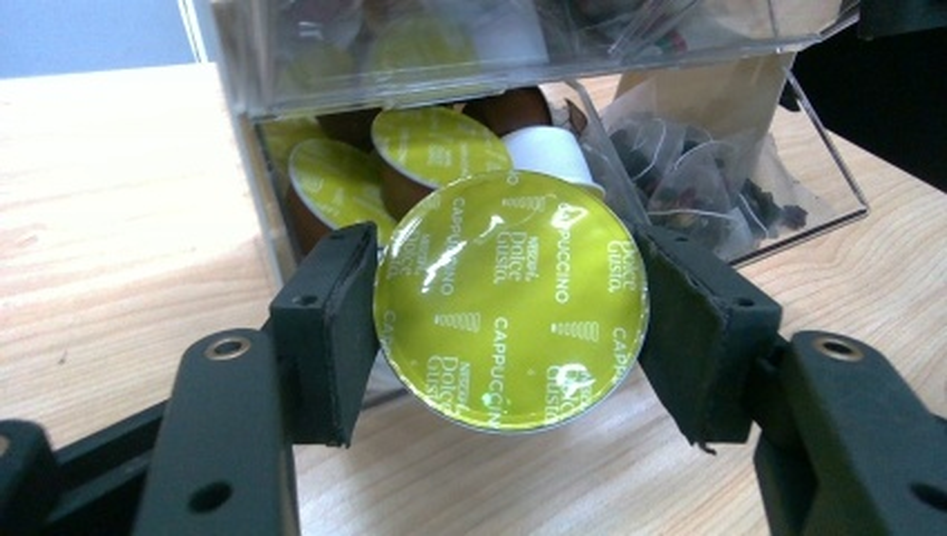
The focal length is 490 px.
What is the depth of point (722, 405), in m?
0.07
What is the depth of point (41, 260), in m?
0.25
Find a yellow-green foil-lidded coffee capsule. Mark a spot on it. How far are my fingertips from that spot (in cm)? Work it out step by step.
Where the fingertips would meet: pixel (514, 300), depth ≈ 11.4 cm
Yellow-green foil-lidded coffee capsule: pixel (510, 284), depth ≈ 8.6 cm
Ahead = object depth - fingertip depth = 8.6 - 11.4 = -2.8 cm
Right of the fingertips ≈ -0.3 cm
Down from the fingertips ≈ -0.5 cm
Straight-line distance = √(ahead² + right² + down²) = √((-2.8)² + (-0.3)² + (-0.5)²) = 2.9 cm
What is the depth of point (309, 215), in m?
0.17
